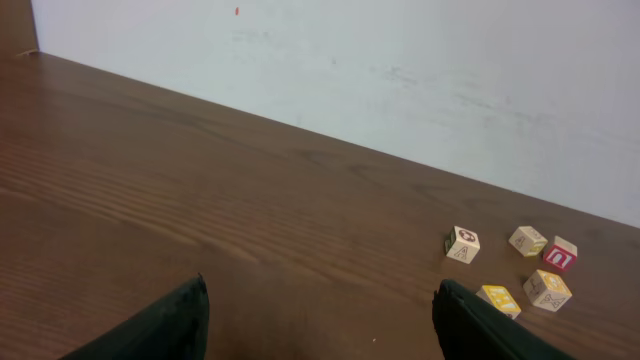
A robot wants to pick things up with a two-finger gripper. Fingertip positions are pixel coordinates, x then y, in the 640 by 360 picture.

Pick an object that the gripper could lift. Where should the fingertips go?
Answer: [[438, 242], [477, 257]]

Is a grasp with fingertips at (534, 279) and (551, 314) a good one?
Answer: Yes

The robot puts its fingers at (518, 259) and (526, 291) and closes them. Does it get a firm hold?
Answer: No

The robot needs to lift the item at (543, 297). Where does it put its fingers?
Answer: [[517, 276], [567, 315]]

